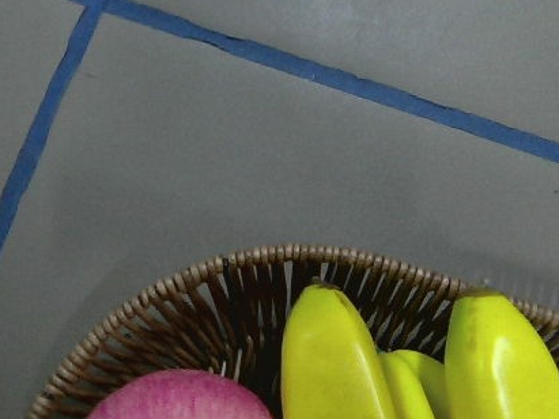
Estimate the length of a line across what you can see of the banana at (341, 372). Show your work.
Physical size ≈ 3.3 cm
Opposite edges: (282, 372), (382, 372)
Size in the image = 382 − 282 = 100 px
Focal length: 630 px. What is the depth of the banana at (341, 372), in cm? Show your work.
Depth = focal length × physical size ÷ size in the image = 630 × 3.3 ÷ 100 = 20.8 cm
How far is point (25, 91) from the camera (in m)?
0.296
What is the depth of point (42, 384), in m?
0.270
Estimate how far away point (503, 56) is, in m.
0.310
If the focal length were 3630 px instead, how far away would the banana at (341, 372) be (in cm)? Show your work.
Depth = focal length × physical size ÷ size in the image = 3630 × 3.3 ÷ 100 = 119.8 cm
